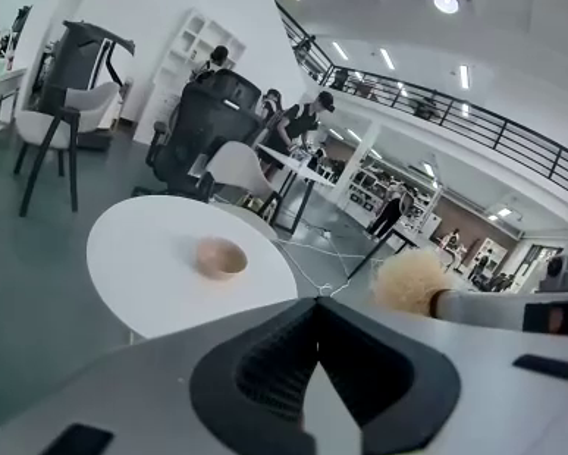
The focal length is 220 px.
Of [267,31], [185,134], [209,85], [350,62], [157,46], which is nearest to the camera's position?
[209,85]

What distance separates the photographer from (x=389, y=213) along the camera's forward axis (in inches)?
157.73

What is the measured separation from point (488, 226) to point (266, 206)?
726.6 cm

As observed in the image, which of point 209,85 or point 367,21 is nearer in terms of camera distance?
point 209,85

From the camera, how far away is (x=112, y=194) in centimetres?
147.8

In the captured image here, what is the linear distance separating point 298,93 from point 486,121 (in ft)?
12.39

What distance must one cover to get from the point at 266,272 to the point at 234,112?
100.5 centimetres

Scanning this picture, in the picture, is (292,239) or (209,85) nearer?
(209,85)

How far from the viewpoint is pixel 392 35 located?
148.85 inches

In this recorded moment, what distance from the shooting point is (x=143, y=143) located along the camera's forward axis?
2541mm

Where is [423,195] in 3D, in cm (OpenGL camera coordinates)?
(297.1, 59.4, -416.4)

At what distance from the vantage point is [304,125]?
2.29m

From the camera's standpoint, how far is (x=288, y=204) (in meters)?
3.50

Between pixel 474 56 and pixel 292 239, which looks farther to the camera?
pixel 474 56

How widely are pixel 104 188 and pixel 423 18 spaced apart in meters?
6.34

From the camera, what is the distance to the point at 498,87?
3.02 m

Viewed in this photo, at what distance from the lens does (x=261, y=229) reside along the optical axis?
1.33m

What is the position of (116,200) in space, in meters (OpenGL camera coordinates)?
(-1.242, 0.155, -1.464)

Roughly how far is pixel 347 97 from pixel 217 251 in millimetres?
5716

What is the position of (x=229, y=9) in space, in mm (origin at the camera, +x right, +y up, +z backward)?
(-896, 3068, -2248)

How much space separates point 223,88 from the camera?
105.6 centimetres

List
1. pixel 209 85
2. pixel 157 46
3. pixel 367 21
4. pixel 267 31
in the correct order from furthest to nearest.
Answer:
pixel 367 21 > pixel 267 31 > pixel 157 46 > pixel 209 85

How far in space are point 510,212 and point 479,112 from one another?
10.259 ft
